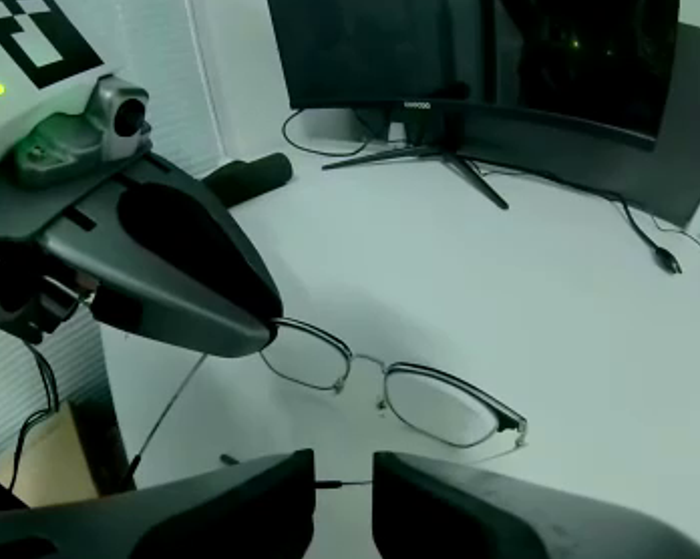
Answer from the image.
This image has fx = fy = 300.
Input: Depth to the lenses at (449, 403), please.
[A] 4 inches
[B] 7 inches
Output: [B] 7 inches
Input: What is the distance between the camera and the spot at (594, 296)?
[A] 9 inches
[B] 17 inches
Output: [A] 9 inches
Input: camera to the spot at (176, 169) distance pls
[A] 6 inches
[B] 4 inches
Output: [A] 6 inches
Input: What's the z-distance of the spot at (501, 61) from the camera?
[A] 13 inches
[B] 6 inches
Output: [A] 13 inches
